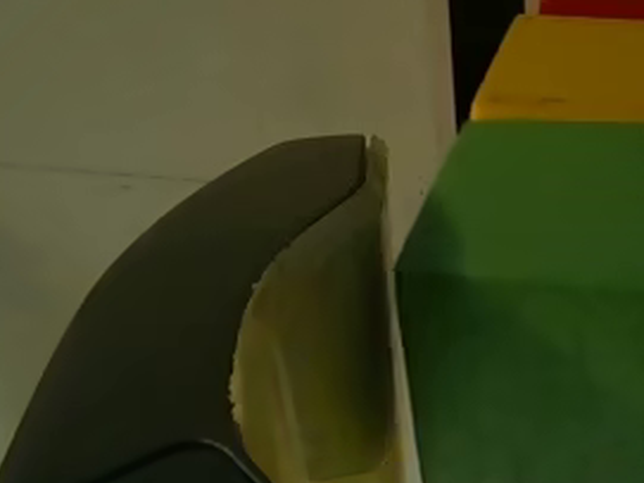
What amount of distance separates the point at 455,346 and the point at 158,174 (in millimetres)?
184

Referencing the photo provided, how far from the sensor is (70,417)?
7.9 cm

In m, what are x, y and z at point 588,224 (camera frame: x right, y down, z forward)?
(0.031, -0.002, 0.107)

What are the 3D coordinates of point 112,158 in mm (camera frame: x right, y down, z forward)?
(-62, -25, 280)

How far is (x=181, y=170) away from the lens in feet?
0.895

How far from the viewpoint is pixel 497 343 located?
0.105 metres

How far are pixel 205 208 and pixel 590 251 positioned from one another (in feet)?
0.142

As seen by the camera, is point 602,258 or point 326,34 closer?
point 602,258

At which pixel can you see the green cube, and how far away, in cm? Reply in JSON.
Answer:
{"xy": [578, 303], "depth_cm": 10.0}

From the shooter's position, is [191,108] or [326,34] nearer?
[326,34]

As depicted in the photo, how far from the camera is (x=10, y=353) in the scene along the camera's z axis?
1.165 ft

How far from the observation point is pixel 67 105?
275 millimetres

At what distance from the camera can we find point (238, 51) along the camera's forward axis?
9.58 inches

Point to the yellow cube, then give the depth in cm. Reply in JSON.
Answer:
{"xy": [611, 70], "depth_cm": 13.8}

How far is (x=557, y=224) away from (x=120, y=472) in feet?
0.194

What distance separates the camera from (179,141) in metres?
0.267

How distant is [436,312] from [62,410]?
0.044 m

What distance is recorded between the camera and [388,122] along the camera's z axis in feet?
0.784
